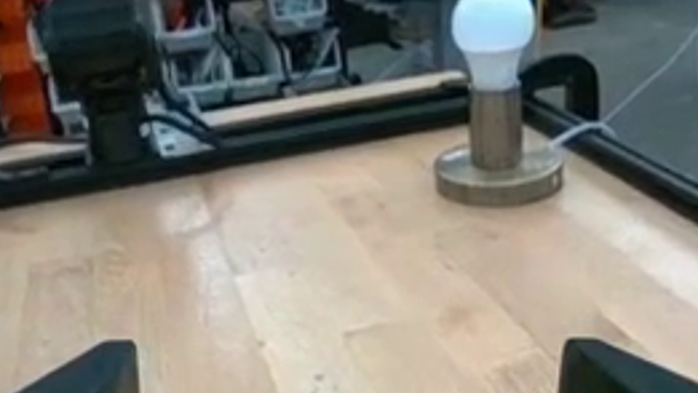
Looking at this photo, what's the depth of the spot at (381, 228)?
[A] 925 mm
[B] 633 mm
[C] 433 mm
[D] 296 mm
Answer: B
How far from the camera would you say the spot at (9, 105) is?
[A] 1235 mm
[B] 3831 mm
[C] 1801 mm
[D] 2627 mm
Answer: D
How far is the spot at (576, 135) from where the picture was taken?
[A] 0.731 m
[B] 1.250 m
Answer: A
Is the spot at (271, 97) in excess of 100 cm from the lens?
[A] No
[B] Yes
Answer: B
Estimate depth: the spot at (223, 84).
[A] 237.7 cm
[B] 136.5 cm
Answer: A
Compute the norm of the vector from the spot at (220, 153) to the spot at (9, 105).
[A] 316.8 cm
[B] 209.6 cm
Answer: B
